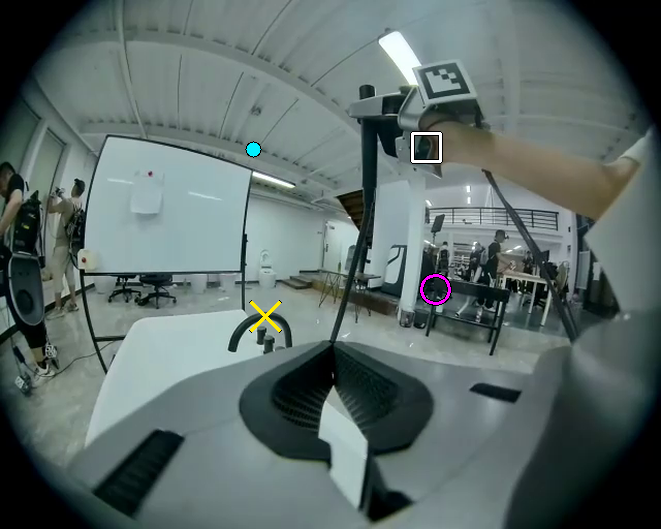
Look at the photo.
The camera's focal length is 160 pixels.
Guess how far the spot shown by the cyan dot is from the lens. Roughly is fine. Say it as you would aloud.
Two hundred thirty-eight centimetres.

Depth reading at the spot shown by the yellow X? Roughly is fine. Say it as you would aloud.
Forty-three centimetres.

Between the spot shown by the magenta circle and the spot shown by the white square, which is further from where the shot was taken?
The spot shown by the magenta circle.

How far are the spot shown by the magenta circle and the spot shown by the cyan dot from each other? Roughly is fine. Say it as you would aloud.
Three hundred eighty-nine centimetres.

